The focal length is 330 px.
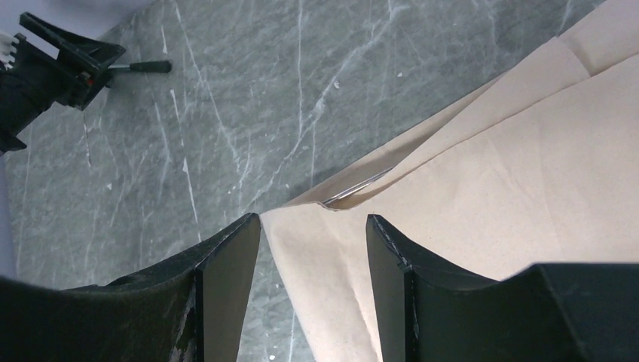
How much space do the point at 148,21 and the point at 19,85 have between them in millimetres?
212

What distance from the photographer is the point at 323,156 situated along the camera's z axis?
40.5cm

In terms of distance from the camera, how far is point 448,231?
307 mm

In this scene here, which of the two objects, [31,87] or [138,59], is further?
[138,59]

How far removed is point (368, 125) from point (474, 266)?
18.8 centimetres

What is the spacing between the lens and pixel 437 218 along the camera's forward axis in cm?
30.8

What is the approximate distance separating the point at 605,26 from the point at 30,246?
0.932m

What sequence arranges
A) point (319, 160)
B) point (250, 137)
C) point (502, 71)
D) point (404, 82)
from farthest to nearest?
point (250, 137) > point (319, 160) > point (404, 82) > point (502, 71)

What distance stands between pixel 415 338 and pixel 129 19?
673 millimetres

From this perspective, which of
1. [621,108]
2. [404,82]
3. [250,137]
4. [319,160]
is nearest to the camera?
[621,108]

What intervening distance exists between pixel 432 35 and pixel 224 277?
353 millimetres

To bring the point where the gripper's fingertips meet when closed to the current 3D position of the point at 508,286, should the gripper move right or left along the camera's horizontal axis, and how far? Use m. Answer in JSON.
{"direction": "right", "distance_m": 0.028}

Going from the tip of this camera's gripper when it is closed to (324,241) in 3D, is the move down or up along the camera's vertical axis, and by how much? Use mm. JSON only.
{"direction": "down", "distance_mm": 43}

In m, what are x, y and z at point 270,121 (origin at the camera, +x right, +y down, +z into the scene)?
(-0.074, -0.077, 0.437)

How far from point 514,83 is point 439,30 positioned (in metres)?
0.137

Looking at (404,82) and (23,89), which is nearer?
(404,82)

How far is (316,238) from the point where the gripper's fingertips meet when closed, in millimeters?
182

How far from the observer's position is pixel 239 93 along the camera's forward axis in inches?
18.04

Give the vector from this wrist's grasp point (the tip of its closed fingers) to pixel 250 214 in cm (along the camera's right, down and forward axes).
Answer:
(-2.9, -0.2, 0.4)

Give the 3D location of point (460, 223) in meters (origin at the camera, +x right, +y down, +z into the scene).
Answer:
(0.126, 0.041, 0.303)

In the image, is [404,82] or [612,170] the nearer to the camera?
[612,170]

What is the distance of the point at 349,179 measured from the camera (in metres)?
0.386

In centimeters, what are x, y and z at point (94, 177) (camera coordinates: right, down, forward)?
(-41.2, -0.3, 57.8)

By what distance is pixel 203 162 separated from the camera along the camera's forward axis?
48.1 cm

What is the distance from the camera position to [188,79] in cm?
49.6

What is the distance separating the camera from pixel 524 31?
323 millimetres

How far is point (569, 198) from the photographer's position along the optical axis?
271 millimetres
